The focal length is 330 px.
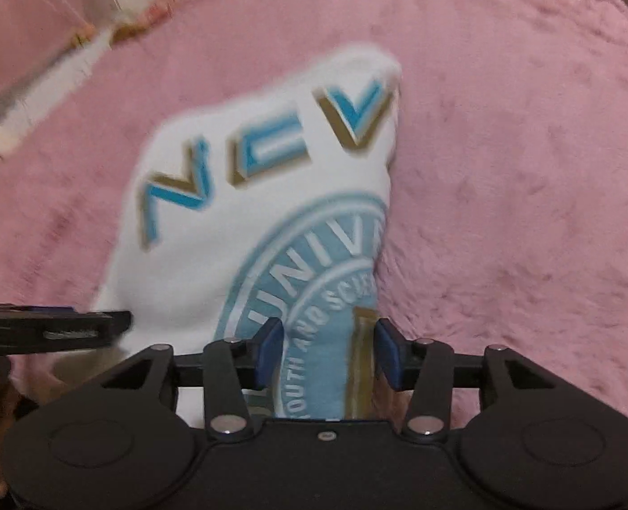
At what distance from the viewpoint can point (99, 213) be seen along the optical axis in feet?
0.965

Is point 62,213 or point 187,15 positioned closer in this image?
point 62,213

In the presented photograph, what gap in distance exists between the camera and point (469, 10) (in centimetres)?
36.9

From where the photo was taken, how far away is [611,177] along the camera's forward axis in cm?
17.3

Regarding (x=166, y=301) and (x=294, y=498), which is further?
(x=166, y=301)

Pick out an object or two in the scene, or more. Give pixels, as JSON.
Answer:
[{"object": "whole light blue round seal", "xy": [316, 292]}]

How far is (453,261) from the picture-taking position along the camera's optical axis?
0.189 m

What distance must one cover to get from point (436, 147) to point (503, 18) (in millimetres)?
336

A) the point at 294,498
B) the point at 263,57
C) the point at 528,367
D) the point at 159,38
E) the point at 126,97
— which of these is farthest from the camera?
the point at 159,38

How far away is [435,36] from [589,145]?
238mm

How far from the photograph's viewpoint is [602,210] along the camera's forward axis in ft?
0.547

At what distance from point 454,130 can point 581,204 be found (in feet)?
0.370

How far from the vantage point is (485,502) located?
36 mm

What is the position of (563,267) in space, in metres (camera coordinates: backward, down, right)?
(-0.165, 0.009, 0.153)

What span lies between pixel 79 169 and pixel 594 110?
0.614m

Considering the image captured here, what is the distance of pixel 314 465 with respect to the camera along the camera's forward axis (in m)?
0.048

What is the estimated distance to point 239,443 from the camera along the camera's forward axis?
0.054m

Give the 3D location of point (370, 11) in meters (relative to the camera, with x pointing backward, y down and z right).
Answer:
(-0.434, -0.395, 0.087)
